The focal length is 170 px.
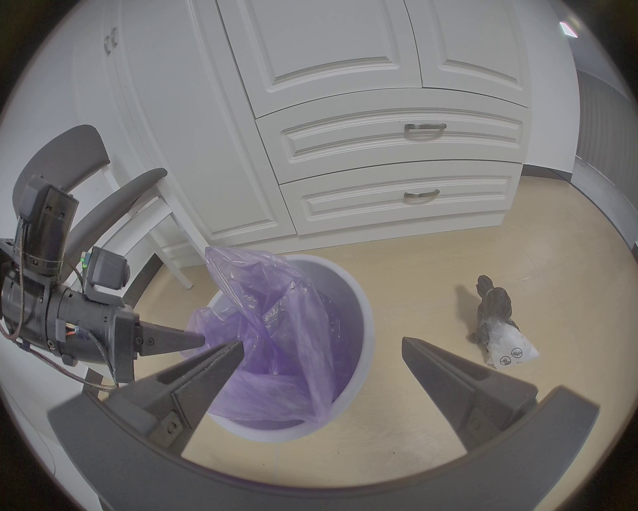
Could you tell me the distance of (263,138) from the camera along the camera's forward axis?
0.36 metres

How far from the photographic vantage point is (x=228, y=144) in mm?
369

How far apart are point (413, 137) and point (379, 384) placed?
55.7 centimetres

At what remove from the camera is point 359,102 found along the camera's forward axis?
0.29 m

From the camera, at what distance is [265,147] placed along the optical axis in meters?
0.38

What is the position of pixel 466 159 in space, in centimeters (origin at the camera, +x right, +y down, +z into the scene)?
(40.3, -26.2, 34.0)

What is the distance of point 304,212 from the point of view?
1.680 ft

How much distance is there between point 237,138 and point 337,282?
429mm

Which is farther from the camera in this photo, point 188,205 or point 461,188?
point 188,205

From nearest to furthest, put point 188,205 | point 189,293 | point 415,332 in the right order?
1. point 415,332
2. point 188,205
3. point 189,293

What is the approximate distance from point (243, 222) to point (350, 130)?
0.42 metres

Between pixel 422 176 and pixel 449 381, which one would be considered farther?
pixel 422 176

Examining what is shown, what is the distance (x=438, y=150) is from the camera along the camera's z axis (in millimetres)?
341

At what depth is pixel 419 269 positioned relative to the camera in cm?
45.6

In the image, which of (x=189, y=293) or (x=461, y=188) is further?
(x=189, y=293)

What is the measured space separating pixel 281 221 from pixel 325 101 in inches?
14.07

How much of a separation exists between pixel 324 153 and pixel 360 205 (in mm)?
178

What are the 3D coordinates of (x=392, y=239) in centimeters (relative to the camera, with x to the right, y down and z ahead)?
(25.9, -5.9, 56.8)

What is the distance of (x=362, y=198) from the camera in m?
0.47

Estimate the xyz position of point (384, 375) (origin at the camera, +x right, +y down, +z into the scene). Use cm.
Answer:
(13.6, 24.5, 29.8)

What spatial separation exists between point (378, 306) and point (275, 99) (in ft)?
1.82

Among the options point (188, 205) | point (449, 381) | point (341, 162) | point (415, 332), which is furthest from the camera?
point (188, 205)

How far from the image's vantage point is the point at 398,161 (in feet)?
1.25
